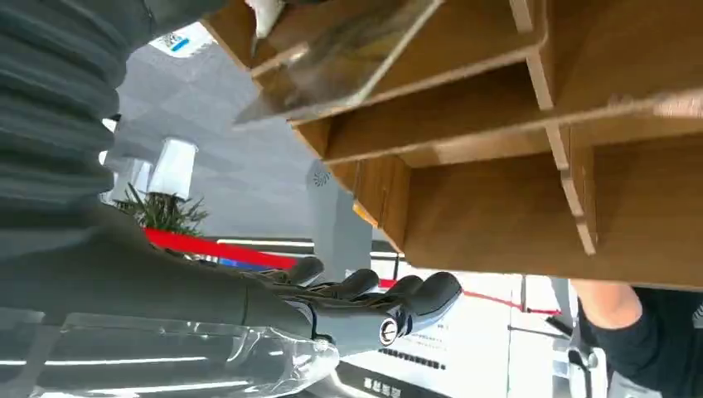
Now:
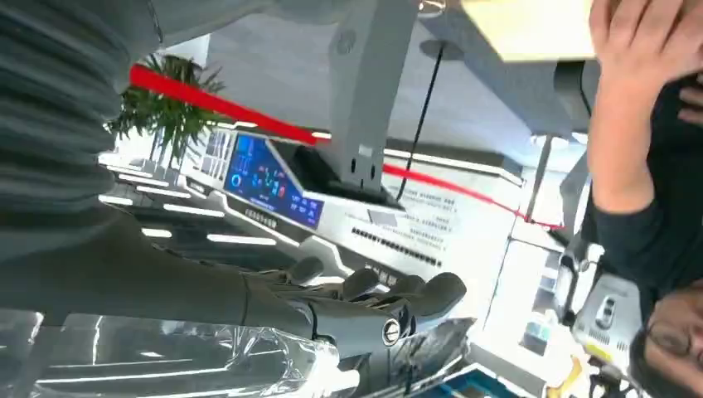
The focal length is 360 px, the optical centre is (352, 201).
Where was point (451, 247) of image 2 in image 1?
[451, 348]
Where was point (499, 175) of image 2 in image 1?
hidden
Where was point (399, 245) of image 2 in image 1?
[397, 351]
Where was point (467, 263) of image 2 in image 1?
[472, 361]
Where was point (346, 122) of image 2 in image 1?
[331, 249]
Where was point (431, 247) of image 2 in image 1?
[431, 348]
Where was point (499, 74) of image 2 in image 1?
hidden
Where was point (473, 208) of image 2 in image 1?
[467, 301]
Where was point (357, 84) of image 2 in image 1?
[337, 213]
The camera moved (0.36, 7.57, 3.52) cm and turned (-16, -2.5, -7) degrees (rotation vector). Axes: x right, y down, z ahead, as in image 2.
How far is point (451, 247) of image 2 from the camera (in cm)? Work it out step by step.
In image 1: (451, 348)
Lens distortion: small
Corrected for the turn = (451, 348) rotated by (16, 2.5, 7) degrees = (449, 252)
Parallax in y = 252 - 247 = 5 px, too small to triangulate
Depth ≈ 495.8 cm
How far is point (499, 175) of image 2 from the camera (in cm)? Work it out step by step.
In image 1: hidden, so can't triangulate
Depth ≈ 486.5 cm
